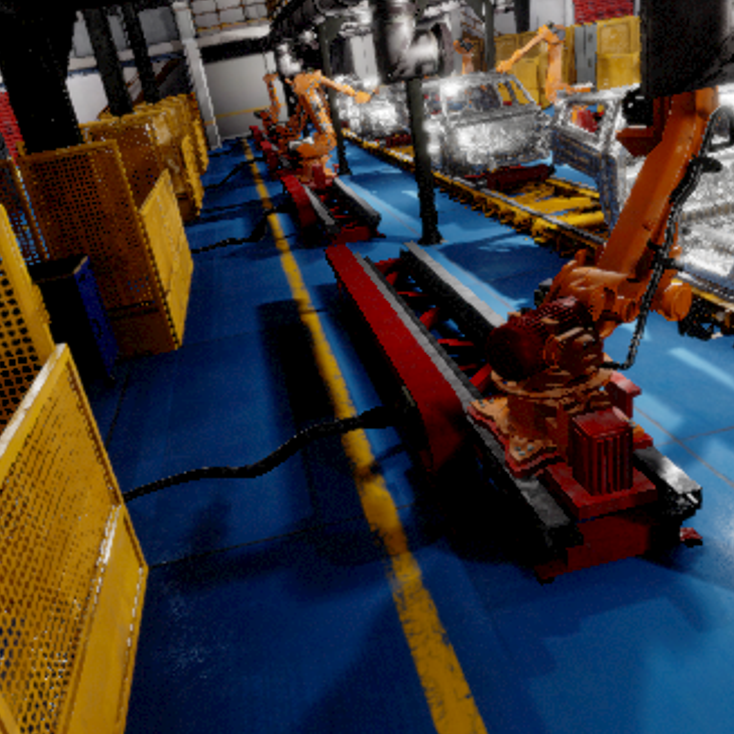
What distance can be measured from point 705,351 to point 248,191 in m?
13.8

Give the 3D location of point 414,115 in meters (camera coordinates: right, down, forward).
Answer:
(0.61, -3.31, 9.61)

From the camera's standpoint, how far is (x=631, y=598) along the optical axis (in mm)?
3522

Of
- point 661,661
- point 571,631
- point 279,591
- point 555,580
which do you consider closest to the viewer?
point 661,661

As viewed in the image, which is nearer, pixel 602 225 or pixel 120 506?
pixel 120 506

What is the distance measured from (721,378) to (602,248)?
1.95 metres

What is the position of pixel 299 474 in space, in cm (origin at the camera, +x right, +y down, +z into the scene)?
(-48, 77, 508)

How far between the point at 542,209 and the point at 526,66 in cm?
1559

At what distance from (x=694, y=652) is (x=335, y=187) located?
12.6 meters

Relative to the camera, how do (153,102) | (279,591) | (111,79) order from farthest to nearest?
(153,102) → (111,79) → (279,591)

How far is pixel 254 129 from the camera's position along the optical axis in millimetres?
28110

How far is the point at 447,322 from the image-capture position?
7.39 meters

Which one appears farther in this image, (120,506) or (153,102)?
(153,102)

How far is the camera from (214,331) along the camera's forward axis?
8.32 metres

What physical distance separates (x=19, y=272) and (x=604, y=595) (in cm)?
329

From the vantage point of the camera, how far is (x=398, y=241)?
10783mm

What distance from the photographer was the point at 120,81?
15.5 metres

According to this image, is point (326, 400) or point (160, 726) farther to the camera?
point (326, 400)

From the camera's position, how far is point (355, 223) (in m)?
11.6

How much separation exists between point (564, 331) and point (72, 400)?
8.47ft

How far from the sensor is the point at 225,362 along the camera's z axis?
24.1ft

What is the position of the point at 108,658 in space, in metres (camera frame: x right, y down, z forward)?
(-1.22, 1.38, 3.33)

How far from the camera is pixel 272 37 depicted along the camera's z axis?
71.8 ft
